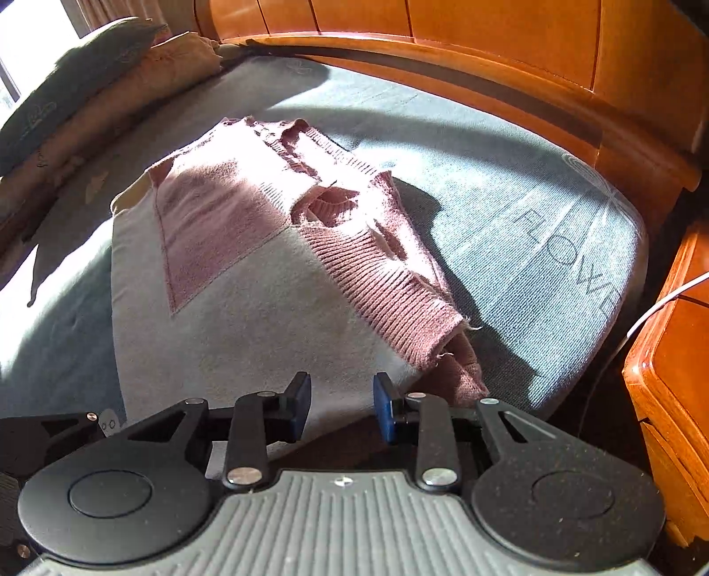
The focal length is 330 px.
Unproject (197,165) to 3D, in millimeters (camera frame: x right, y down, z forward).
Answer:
(-181, -171, 355)

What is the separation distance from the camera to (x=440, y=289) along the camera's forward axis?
201 millimetres

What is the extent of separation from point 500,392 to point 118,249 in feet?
1.340

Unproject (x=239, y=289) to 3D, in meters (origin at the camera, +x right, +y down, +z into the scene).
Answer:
(-0.076, -0.011, 0.233)

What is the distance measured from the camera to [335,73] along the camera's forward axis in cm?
47.0

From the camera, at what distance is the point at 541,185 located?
0.804ft

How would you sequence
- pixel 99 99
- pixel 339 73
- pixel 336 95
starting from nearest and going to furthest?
pixel 336 95 < pixel 339 73 < pixel 99 99

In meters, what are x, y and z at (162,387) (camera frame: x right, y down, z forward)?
(-0.132, 0.061, 0.210)

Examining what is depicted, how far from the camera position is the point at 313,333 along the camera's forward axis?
0.649ft

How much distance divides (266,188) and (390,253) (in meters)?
0.135

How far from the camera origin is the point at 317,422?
0.162m

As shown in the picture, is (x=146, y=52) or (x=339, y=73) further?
(x=146, y=52)

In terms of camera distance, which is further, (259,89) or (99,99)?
(99,99)

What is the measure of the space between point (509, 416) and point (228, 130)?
1.534ft

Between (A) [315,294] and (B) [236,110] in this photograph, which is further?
(B) [236,110]

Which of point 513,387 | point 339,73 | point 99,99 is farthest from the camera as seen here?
point 99,99

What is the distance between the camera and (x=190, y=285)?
0.251 metres

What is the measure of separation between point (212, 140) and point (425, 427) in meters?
0.463

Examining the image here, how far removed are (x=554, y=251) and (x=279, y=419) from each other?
22.6 cm

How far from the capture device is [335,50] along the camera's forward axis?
18.39 inches

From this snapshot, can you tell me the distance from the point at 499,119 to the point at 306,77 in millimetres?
346

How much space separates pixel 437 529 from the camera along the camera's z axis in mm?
45

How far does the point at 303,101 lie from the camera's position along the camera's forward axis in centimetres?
42.3
